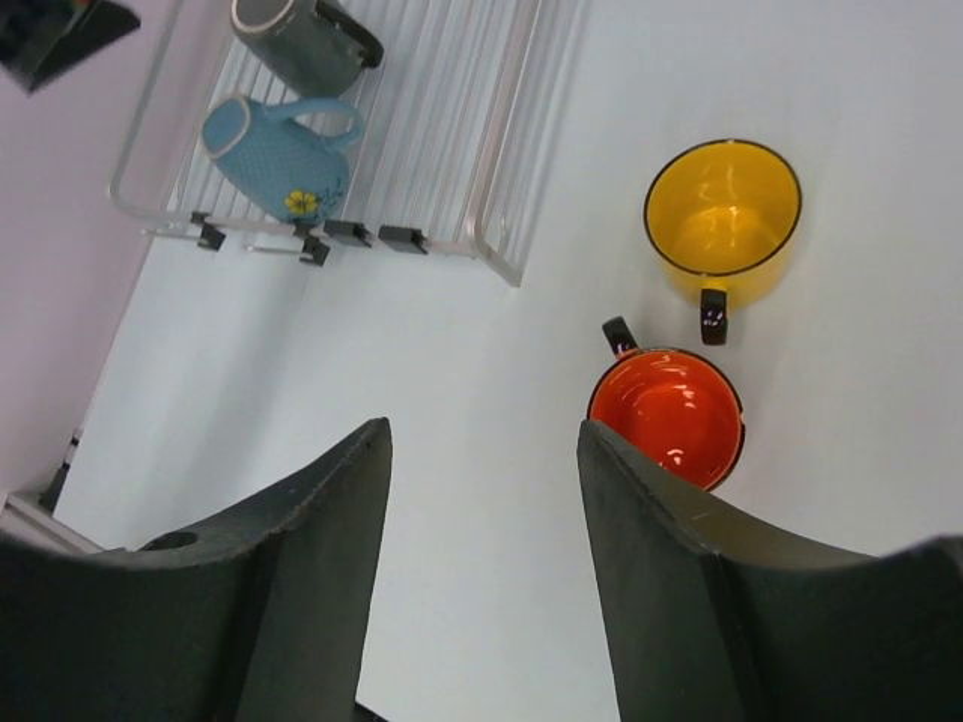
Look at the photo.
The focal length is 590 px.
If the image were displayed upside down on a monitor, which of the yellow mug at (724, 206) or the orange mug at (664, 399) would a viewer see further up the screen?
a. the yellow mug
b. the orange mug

b

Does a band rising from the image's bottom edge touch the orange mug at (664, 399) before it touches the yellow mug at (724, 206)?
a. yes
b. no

a

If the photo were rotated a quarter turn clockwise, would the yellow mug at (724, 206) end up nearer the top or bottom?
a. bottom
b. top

a

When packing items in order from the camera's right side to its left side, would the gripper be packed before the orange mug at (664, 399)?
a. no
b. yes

a

